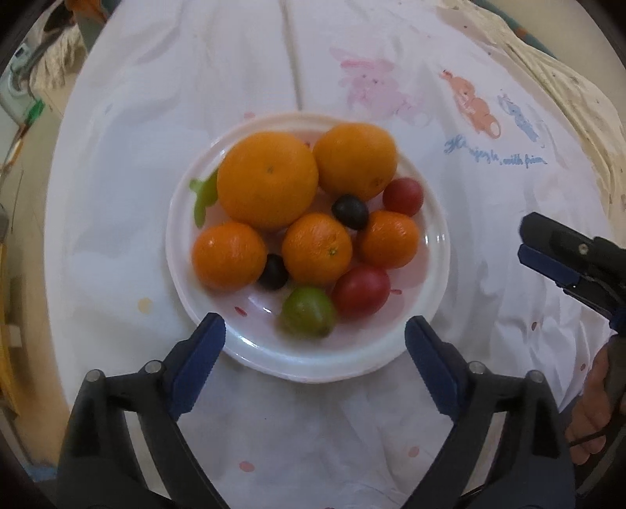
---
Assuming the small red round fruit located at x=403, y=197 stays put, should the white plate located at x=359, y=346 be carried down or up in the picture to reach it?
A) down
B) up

B

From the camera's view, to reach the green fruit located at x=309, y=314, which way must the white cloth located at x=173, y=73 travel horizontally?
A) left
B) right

B

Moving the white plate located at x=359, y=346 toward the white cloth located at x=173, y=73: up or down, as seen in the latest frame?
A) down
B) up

B

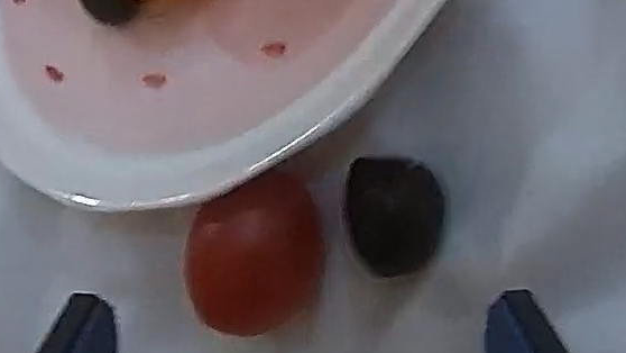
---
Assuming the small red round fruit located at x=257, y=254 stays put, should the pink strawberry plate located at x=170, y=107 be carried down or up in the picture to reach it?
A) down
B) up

A

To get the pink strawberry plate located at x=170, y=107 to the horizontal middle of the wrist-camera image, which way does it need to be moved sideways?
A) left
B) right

B

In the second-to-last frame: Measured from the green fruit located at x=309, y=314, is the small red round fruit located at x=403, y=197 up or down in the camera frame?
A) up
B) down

A

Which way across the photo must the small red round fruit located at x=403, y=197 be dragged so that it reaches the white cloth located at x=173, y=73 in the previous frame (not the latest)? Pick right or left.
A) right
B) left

B

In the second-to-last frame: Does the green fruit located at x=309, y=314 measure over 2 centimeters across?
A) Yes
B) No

A

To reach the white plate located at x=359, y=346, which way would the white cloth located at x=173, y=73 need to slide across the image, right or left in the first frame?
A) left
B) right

B

